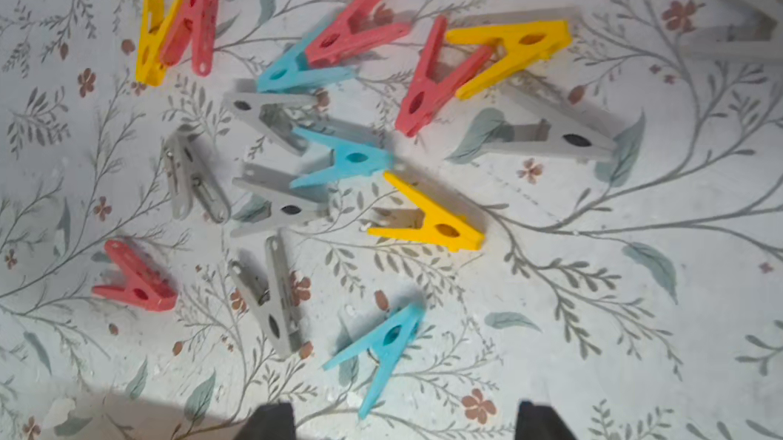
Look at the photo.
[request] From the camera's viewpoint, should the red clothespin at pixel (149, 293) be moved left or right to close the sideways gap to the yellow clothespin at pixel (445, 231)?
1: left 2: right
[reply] 2
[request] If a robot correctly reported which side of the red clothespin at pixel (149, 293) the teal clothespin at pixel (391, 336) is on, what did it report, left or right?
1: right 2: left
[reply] 1
